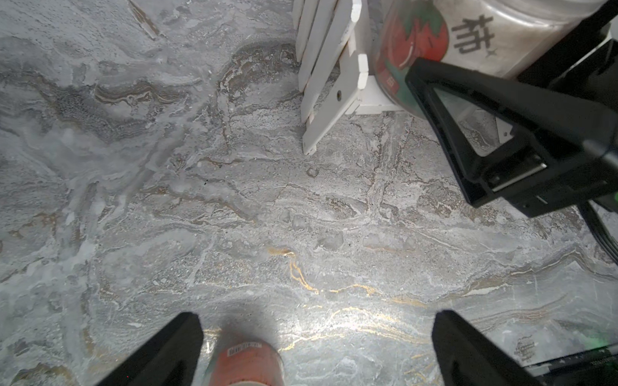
Out of pixel (79, 348) and pixel (539, 289), closest to the camera is pixel (79, 348).
The actual distance between pixel (142, 45) and pixel (472, 19) is close to 31.1 centimeters.
The distance from the camera to pixel (142, 45) comes out to 27.5 centimeters.
In this image, the depth of pixel (602, 196) is roughly 10.6 centimeters.
Compared with pixel (472, 19), pixel (317, 199) is farther from the lens by 18.3 centimeters.
Relative to the camera, pixel (510, 42) sits at a depth of 11.7 centimeters.
Measured in 3D, the distance from pixel (602, 196) to pixel (79, 348) is 38.7 centimeters.
